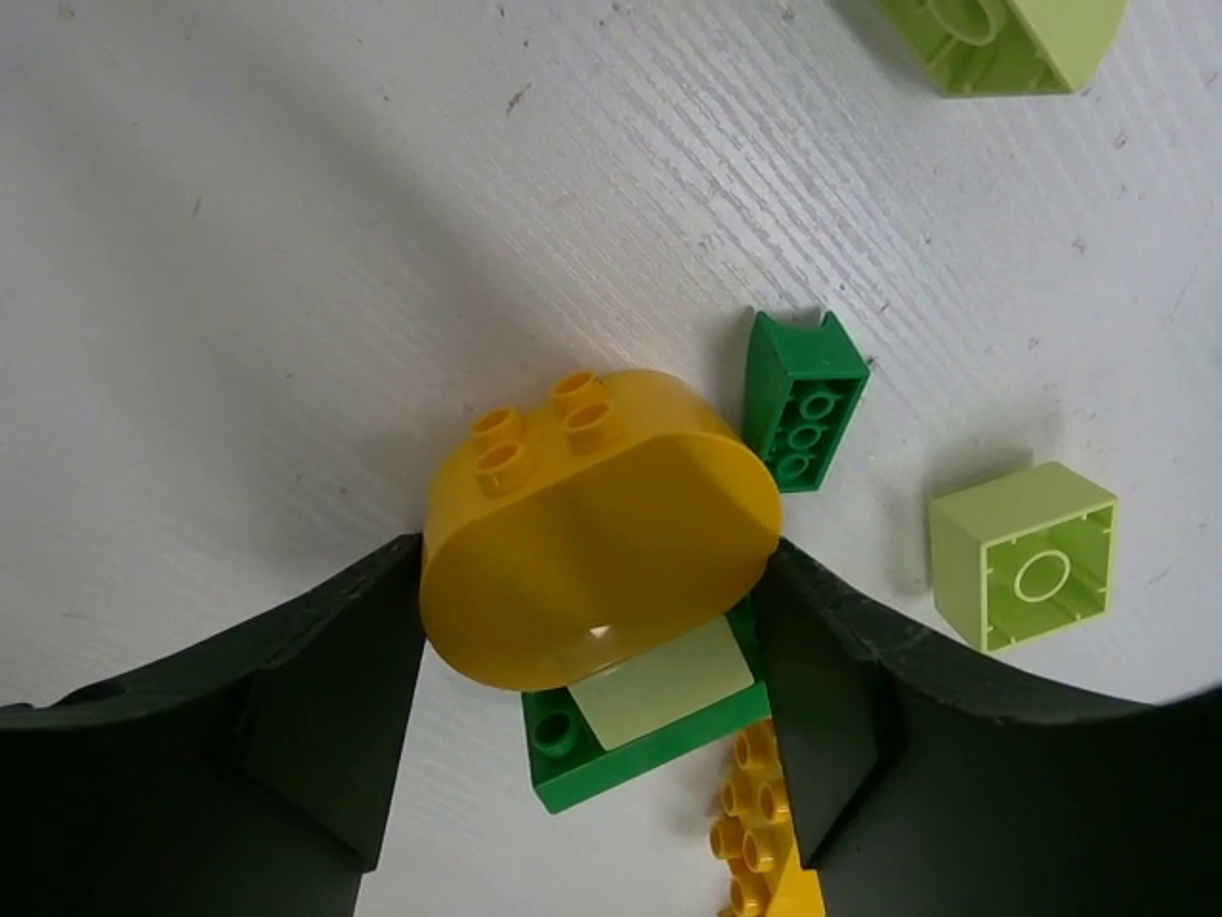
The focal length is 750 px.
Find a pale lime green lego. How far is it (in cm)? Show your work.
Position in the image: (1024, 543)
Endpoints: (1002, 477), (1050, 628)
Span in the image = √((1050 - 1002)² + (628 - 477)²) = 158 px
True span ≈ 3.5 cm
Distance from the camera = focal length · true span / span in the image = 750 · 3.5 / 158 = 16.6 cm
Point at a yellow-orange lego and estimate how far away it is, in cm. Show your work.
Position in the image: (604, 520)
Endpoints: (420, 599), (746, 449)
Span in the image = √((746 - 420)² + (599 - 449)²) = 359 px
True span ≈ 5.8 cm
Distance from the camera = focal length · true span / span in the image = 750 · 5.8 / 359 = 12.1 cm
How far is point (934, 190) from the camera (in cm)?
14.0
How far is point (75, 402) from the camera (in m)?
0.126
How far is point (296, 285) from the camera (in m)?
0.125
